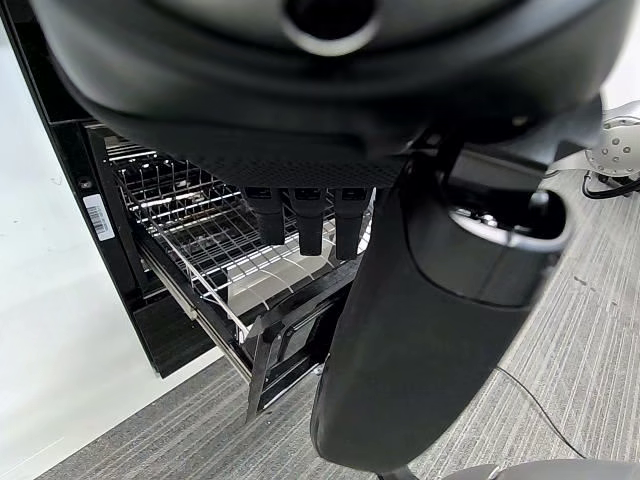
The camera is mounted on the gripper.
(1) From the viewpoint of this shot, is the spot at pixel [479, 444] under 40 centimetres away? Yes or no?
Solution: No
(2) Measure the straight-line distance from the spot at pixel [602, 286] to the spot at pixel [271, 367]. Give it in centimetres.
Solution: 160.5 centimetres
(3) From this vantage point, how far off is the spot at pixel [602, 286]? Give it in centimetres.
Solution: 133.0 centimetres
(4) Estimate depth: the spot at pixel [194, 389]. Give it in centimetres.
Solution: 70.9 centimetres
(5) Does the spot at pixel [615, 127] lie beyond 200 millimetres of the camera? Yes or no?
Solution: Yes
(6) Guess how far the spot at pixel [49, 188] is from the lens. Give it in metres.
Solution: 0.265 metres
